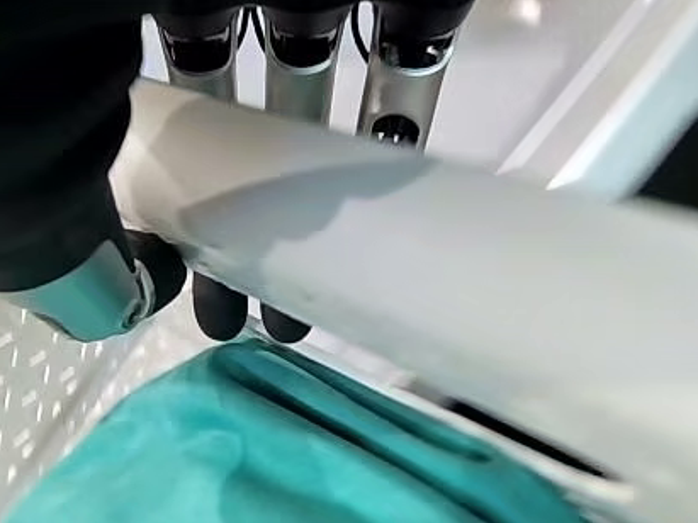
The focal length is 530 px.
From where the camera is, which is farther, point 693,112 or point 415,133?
point 693,112

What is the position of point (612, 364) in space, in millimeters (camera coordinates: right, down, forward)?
(30, 12, 68)

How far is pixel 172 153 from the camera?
9.6 cm

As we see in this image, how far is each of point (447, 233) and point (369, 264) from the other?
1.1cm

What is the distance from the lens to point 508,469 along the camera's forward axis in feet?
0.34

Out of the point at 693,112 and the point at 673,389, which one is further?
the point at 693,112

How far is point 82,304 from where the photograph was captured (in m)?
0.08

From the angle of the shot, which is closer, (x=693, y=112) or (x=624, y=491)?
(x=624, y=491)

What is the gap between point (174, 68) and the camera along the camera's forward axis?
0.11 m

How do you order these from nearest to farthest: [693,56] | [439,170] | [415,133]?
[439,170] < [415,133] < [693,56]

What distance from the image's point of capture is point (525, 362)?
73 mm

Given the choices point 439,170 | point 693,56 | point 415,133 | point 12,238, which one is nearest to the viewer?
point 12,238

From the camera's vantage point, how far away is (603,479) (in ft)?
0.25

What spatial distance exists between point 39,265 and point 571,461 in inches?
3.14

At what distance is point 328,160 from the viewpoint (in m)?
0.09

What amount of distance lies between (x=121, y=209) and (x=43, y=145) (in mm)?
48

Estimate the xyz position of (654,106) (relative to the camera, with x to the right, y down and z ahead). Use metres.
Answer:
(0.112, -0.058, 0.227)

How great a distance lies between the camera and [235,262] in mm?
93

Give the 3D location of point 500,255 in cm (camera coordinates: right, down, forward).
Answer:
(1.9, -0.1, 7.3)

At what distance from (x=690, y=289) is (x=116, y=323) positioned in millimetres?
82

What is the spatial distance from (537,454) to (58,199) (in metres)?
0.08

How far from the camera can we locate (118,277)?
3.25 inches
